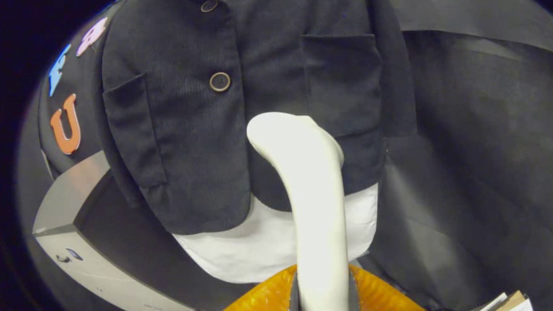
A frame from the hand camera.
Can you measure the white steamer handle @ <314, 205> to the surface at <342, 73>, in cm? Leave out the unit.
15.1
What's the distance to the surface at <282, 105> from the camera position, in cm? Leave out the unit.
20.1
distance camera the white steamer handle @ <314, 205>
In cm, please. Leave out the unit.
12.6
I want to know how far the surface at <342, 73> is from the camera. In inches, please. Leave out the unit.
7.4
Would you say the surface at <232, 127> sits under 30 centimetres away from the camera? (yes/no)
yes
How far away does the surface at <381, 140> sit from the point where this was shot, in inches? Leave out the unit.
9.2
